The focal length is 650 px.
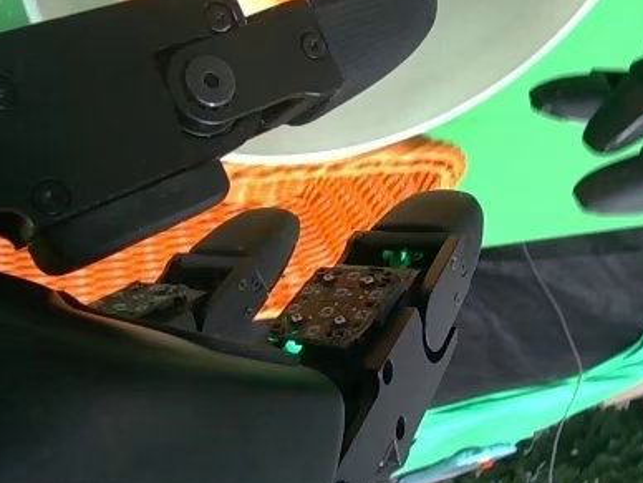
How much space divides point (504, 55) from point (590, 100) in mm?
43

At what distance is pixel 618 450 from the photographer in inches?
183.09

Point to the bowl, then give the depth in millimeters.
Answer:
(544, 9), 252 millimeters

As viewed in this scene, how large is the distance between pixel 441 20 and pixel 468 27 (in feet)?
0.046

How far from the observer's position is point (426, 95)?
11.18 inches

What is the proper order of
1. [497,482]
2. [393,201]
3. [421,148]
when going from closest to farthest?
[421,148]
[393,201]
[497,482]

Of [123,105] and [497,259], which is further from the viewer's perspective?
[497,259]

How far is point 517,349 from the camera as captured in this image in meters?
1.060

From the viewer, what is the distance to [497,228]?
2.144 feet

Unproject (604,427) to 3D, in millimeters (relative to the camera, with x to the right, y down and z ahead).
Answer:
(2117, 1392, 4711)

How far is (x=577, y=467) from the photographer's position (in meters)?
4.545

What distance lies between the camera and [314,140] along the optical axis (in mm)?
285

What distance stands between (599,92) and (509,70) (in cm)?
4.0

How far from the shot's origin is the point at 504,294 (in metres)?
1.102

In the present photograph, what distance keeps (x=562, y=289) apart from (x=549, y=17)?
3.181 feet

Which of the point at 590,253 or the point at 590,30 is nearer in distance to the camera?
the point at 590,30

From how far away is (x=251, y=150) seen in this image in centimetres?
27.6

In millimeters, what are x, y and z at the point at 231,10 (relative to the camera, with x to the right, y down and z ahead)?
(-12, -30, 85)
